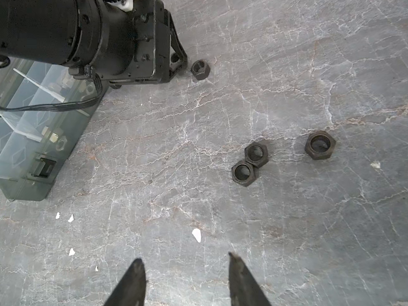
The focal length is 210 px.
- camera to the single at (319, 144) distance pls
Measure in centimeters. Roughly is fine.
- I'd estimate 20 cm.
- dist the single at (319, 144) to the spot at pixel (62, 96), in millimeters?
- approx 369 mm
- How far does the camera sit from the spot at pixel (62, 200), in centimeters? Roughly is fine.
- 30 cm.
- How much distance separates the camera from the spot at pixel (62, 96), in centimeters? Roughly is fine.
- I'd say 33 cm.
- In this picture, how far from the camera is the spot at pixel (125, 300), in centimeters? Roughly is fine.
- It's 7 cm away.
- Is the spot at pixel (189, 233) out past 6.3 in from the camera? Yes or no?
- Yes.
